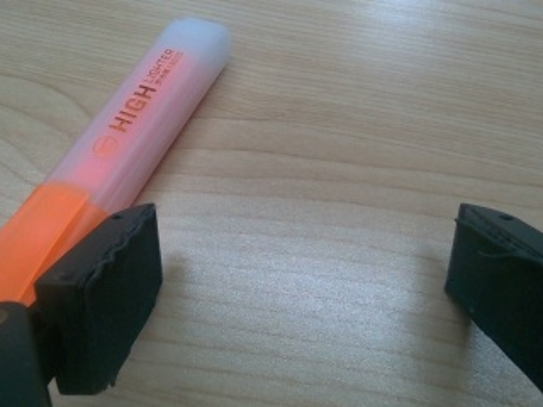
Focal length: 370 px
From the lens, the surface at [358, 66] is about 14.3 cm away.
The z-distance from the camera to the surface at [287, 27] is 15.4 cm.
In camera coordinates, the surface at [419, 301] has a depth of 10.1 cm.
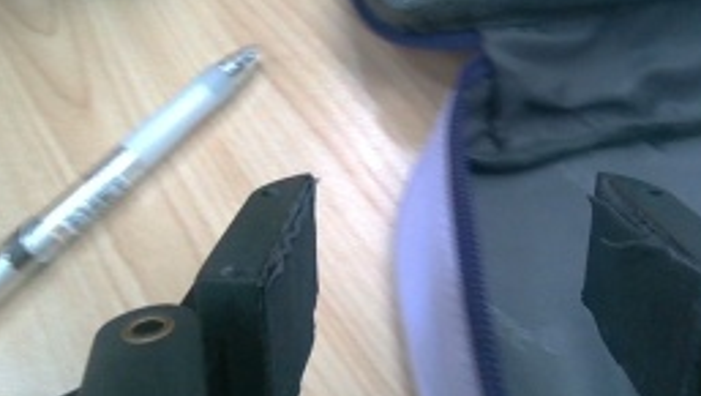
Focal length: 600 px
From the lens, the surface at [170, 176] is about 18.5 cm away.
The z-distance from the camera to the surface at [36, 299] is 16.9 cm.
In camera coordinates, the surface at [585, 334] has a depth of 13.8 cm.
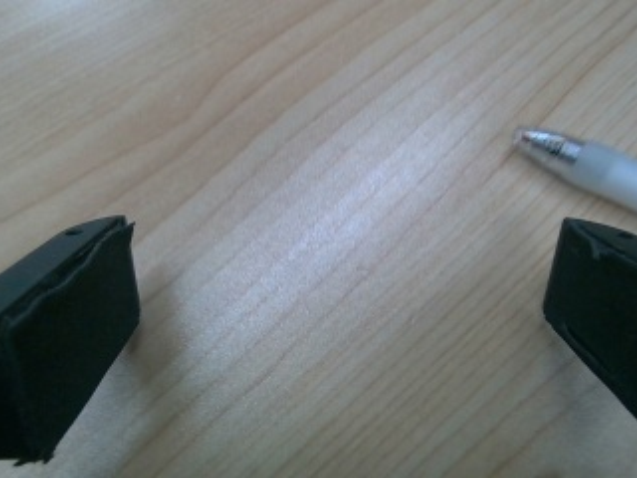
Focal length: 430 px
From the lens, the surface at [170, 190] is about 11.2 cm away.
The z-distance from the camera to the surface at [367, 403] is 9.3 cm.
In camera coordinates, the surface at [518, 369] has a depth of 9.7 cm.
